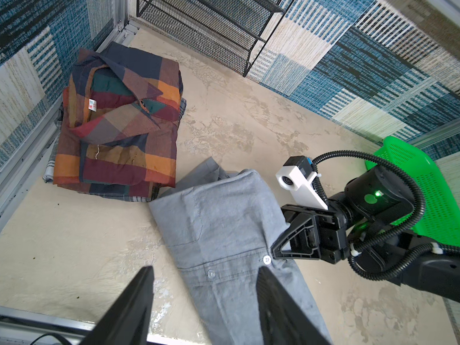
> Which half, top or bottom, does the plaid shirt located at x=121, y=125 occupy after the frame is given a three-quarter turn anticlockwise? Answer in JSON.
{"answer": "top"}
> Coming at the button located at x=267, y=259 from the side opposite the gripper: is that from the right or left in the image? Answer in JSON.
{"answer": "right"}
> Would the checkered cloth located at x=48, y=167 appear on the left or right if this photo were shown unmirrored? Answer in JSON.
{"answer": "left"}
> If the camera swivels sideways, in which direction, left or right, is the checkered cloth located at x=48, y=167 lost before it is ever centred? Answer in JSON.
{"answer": "right"}
